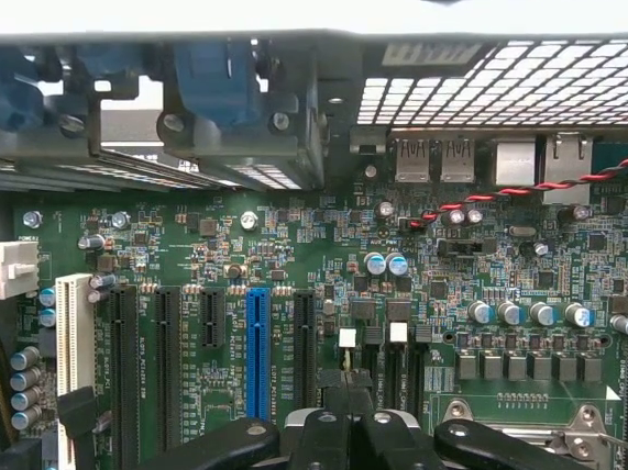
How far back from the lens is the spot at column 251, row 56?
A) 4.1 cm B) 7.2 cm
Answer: B
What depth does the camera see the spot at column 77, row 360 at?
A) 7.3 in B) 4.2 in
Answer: A
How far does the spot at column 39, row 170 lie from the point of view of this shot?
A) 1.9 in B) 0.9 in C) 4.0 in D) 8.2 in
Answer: C
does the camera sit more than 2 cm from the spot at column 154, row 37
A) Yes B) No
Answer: A
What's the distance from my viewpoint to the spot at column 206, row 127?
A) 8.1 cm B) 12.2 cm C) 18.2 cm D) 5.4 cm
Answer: A
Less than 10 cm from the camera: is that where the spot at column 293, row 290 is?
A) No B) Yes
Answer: A
